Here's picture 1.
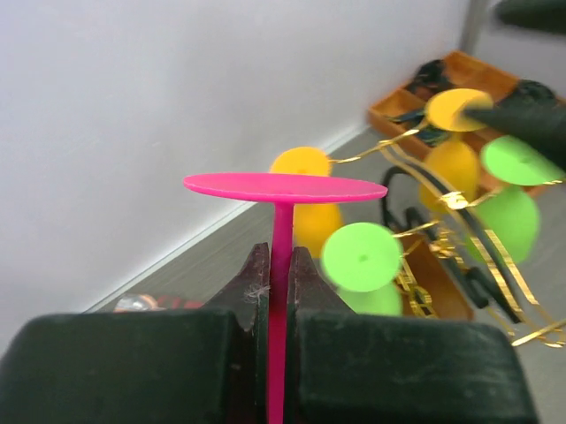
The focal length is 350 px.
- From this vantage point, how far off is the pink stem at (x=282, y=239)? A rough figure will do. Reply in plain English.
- The depth is 12 centimeters.
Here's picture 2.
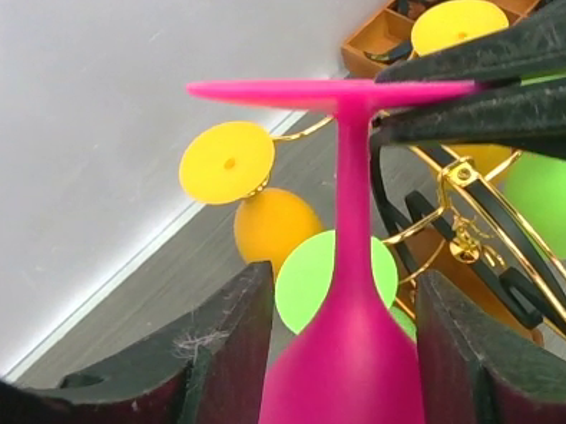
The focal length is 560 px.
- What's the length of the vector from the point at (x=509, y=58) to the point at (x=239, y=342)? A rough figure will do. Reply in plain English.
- That's roughly 7 centimeters.
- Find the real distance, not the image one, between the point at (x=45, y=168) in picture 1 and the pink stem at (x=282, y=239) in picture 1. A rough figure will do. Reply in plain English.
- Roughly 48 centimeters.
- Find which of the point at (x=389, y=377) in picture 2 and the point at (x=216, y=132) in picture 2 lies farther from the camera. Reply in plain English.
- The point at (x=216, y=132) in picture 2.
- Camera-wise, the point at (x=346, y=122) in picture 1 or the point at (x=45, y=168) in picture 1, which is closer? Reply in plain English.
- the point at (x=45, y=168) in picture 1
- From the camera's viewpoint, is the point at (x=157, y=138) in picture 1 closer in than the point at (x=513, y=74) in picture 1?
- Yes
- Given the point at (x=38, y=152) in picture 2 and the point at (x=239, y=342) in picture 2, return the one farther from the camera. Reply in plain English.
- the point at (x=38, y=152) in picture 2
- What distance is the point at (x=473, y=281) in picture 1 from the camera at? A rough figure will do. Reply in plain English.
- 34 centimeters from the camera.
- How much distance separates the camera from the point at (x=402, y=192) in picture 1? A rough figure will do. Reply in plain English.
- 67 centimeters, roughly.
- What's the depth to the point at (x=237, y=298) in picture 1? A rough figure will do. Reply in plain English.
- 9 centimeters, roughly.
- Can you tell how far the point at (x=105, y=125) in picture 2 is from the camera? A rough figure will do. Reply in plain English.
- The point at (x=105, y=125) in picture 2 sits about 60 centimeters away.
